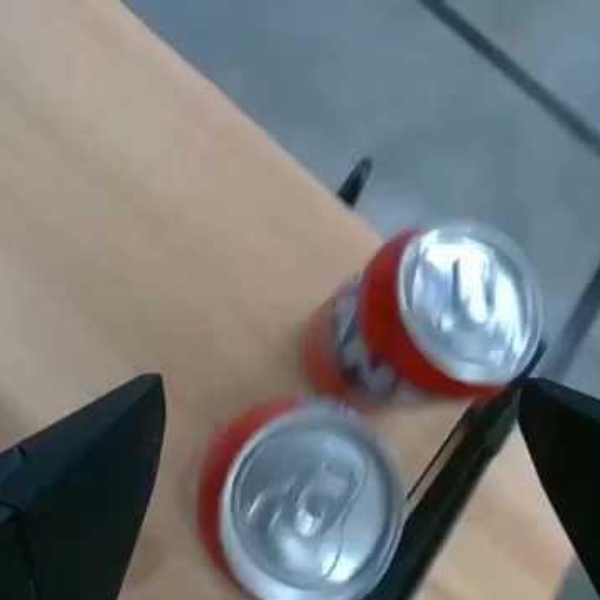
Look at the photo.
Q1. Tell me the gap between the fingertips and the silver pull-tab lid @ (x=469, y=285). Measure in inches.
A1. 3.5 in

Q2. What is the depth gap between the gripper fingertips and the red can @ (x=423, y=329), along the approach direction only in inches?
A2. 2.6 in

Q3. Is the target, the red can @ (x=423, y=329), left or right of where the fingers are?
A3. right

